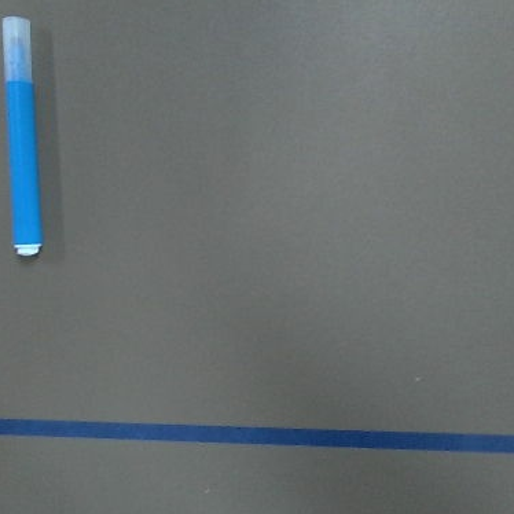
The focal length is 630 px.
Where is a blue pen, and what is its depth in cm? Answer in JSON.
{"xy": [15, 26], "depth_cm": 35.4}
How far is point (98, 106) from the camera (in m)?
0.360
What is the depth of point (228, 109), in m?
0.350
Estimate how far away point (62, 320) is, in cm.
36.9
